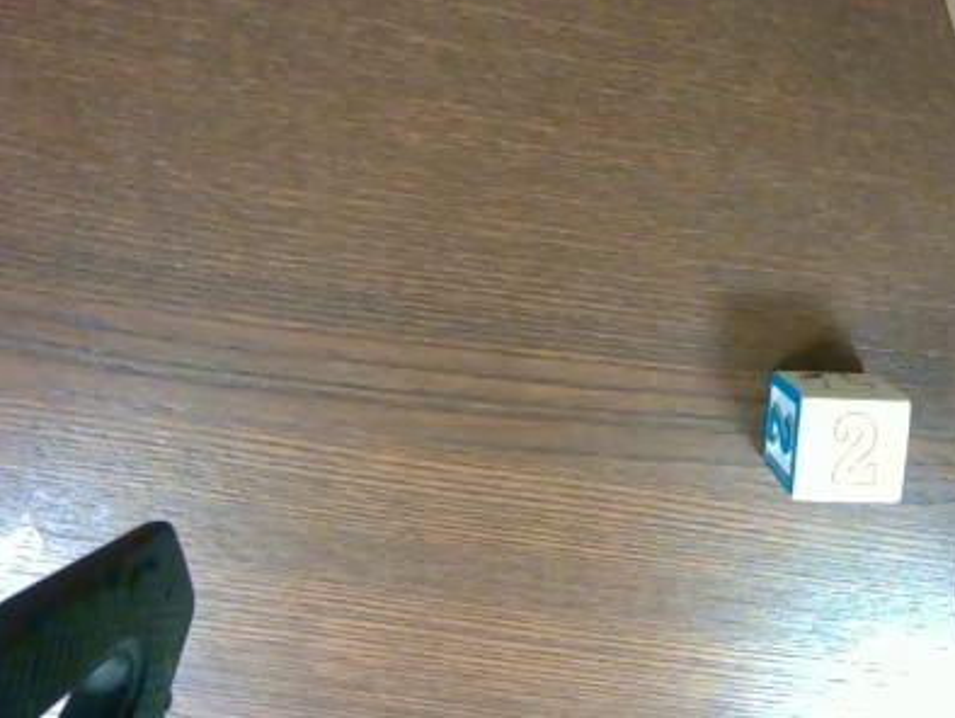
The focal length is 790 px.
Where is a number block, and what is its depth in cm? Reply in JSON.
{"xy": [835, 437], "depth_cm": 21.1}
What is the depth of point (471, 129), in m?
0.227
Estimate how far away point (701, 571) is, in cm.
24.6
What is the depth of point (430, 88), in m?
0.225
